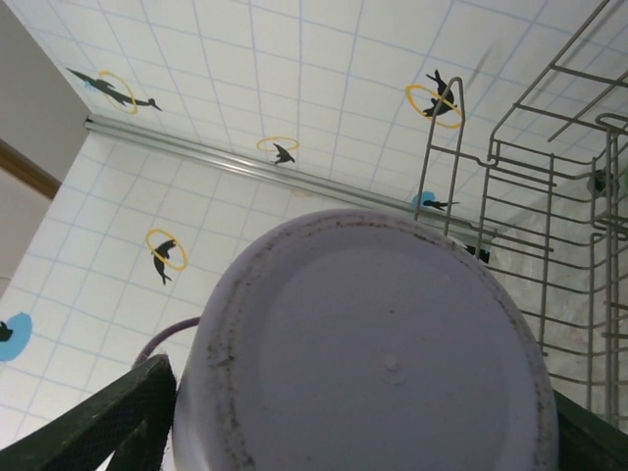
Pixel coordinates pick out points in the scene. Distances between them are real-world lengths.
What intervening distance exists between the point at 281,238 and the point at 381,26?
456 millimetres

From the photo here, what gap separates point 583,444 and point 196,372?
63 millimetres

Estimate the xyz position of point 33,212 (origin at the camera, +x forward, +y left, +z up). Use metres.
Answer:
(2.114, 1.581, 0.132)

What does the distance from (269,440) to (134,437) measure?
38 millimetres

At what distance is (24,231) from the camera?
6.840ft

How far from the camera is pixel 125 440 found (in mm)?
74

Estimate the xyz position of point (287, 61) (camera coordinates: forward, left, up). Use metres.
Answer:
(0.551, 0.044, 0.252)

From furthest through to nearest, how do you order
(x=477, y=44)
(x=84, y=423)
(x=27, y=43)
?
(x=27, y=43) → (x=477, y=44) → (x=84, y=423)

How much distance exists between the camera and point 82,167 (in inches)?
33.78

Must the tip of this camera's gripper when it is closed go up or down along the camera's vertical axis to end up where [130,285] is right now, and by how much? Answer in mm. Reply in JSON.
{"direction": "down", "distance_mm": 67}

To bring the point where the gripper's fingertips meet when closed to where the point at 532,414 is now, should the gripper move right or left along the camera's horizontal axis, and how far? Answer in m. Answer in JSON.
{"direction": "right", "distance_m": 0.037}

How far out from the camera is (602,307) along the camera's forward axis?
0.442 metres

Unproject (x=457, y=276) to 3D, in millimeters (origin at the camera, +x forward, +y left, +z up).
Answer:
(84, -31, -9)

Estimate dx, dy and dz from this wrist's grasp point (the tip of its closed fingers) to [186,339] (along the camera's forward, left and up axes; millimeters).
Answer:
(641, 254, -163)

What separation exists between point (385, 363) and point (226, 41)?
1.916 ft

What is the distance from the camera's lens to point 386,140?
2.176ft

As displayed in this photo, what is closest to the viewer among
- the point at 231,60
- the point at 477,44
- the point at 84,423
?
the point at 84,423

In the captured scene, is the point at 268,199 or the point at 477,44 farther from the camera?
the point at 268,199

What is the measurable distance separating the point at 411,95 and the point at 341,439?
55.4 cm

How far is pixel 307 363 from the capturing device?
0.070 metres

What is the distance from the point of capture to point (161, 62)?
63.3 centimetres

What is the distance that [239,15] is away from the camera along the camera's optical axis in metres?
0.497

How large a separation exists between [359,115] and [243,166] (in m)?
0.334

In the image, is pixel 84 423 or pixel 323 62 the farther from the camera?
pixel 323 62

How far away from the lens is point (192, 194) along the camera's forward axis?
0.859 metres

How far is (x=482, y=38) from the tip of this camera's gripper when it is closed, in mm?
463
